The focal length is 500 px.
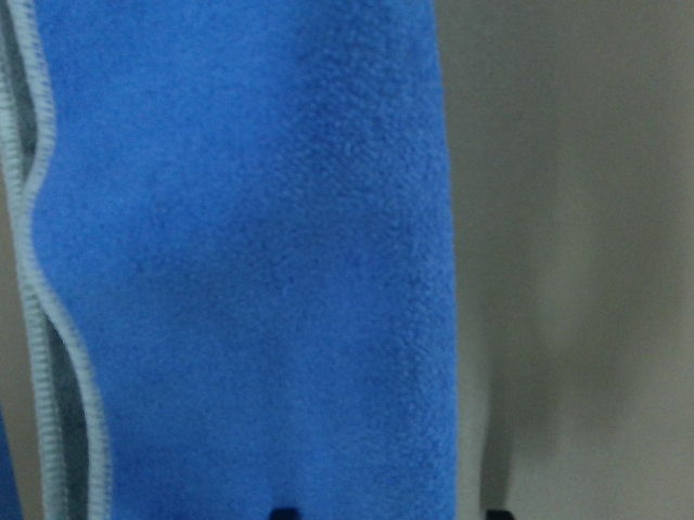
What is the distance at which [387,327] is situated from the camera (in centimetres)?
12.7

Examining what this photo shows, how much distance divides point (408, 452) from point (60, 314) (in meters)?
0.102

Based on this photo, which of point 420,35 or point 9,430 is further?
point 9,430

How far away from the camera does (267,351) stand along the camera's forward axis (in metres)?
0.138

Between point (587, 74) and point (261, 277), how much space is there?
0.334 ft

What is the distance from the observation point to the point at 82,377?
147 mm

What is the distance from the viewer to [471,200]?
14.1 centimetres

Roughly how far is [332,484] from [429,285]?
2.51 inches

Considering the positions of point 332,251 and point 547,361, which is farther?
point 547,361

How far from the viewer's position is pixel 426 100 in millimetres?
120

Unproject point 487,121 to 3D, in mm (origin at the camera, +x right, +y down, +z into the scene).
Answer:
(38, -37, 137)

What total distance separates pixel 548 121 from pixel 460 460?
10.4 cm

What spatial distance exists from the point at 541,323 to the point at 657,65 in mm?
76

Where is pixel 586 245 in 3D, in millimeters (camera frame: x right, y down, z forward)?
(67, -4, 141)

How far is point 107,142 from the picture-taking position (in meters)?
0.131

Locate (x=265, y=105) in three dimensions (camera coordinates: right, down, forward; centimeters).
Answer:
(-2.0, -3.7, 12.0)

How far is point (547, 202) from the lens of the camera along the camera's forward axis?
140 mm

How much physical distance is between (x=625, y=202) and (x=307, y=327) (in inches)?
3.70

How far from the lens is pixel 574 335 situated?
5.76 inches

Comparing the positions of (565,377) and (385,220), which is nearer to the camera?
(385,220)

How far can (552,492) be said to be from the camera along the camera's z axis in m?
0.156
